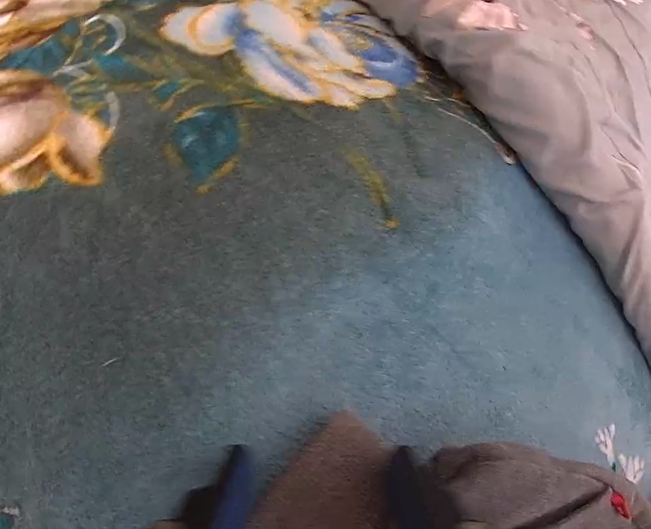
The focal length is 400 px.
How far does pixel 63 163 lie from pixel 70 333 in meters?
0.08

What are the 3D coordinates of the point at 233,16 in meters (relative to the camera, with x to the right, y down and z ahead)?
(-0.062, -0.183, 0.243)

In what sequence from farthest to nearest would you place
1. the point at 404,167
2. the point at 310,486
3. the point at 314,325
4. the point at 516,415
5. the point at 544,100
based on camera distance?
the point at 544,100 → the point at 404,167 → the point at 516,415 → the point at 314,325 → the point at 310,486

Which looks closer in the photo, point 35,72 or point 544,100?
point 35,72

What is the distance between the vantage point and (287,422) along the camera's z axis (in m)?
0.13

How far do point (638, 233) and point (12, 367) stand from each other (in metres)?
0.40

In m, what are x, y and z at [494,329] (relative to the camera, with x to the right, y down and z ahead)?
(0.090, 0.031, 0.198)

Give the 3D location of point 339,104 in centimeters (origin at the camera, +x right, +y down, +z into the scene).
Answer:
(0.9, -10.0, 23.3)

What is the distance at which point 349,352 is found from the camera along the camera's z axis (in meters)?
0.16

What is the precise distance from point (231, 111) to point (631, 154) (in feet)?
1.38

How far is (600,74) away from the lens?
0.42m

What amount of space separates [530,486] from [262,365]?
0.365 ft

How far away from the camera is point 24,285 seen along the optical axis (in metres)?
0.12

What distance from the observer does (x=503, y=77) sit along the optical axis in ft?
0.88

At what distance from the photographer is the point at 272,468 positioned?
0.12m

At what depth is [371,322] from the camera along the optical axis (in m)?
0.17

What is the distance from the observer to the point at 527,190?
281 millimetres

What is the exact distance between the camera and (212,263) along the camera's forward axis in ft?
0.50

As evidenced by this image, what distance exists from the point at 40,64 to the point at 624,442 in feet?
1.51

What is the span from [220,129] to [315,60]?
10.6cm

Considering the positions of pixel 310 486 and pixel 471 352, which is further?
pixel 471 352

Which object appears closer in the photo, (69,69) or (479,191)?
(69,69)

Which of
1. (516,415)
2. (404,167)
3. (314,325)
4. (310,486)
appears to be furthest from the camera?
(404,167)
